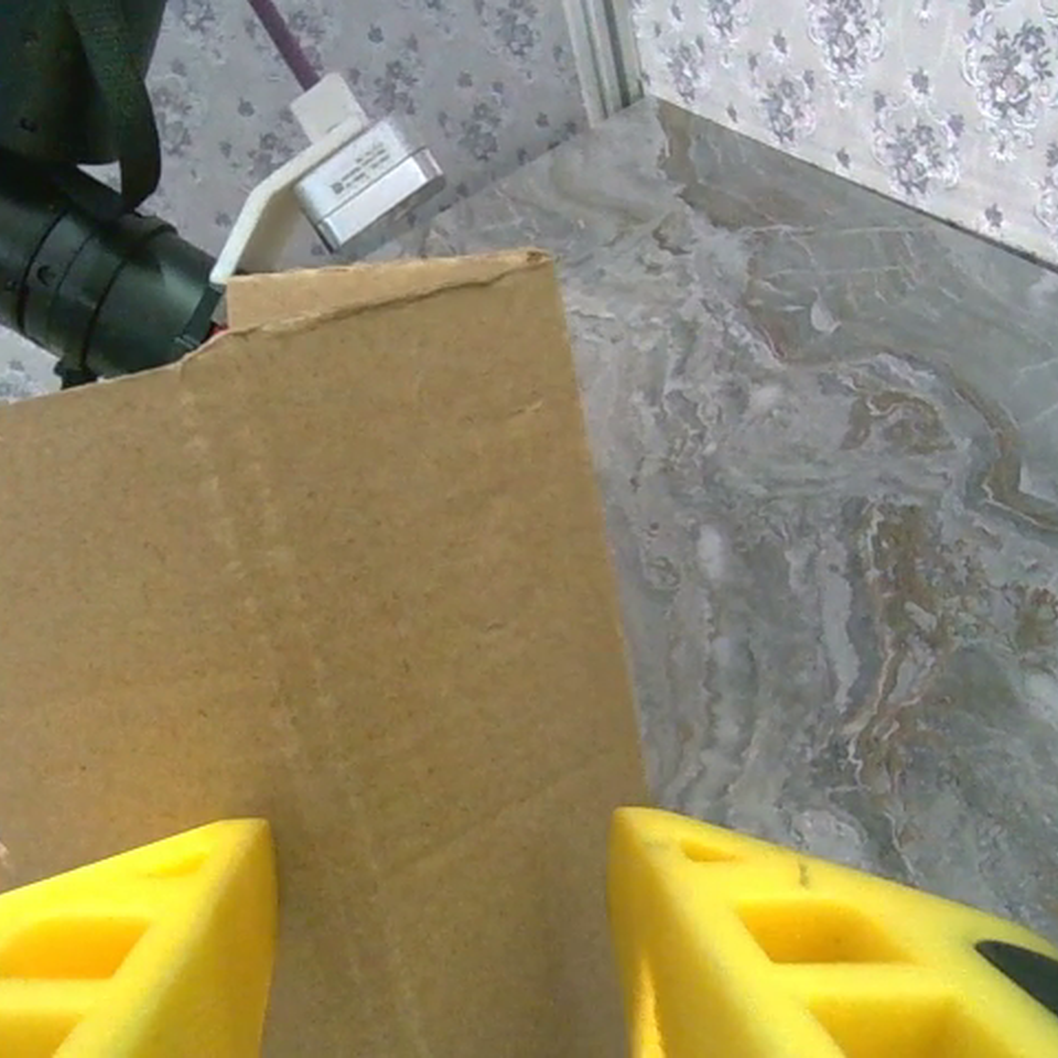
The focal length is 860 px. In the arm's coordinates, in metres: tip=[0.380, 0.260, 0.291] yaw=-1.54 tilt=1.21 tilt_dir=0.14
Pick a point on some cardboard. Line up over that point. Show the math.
Cardboard: at (285, 574)
Spot straight below the gripper: (442, 855)
Error right in the image: about -0.006 m
Error up in the image: about 0.016 m
Image right, in the arm's axes = (cos(yaw), sin(yaw)) = (cos(-1.54), sin(-1.54)) = (0.031, -1.000)
Image up, in the arm's axes = (-sin(yaw), cos(yaw)) = (1.000, 0.031)
Move = error right * image right + error up * image up = -0.006 * (0.031, -1.000) + 0.016 * (1.000, 0.031) = (0.016, 0.006) m
New position = tip + move = (0.380, 0.260) + (0.016, 0.006) = (0.396, 0.266) m
Length of the move = sqrt(0.016^2 + 0.006^2) = 0.017 m
Lined up before the move (within 0.02 m)? 0.017 < 0.02, so yes
